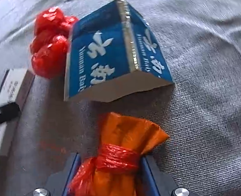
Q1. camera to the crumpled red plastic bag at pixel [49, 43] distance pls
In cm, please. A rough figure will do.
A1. 15

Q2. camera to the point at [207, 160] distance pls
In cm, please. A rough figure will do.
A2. 11

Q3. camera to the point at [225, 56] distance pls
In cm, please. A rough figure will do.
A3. 13

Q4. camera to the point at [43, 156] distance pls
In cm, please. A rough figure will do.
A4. 16

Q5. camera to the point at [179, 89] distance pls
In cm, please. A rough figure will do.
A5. 14

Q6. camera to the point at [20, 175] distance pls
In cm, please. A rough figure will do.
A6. 16

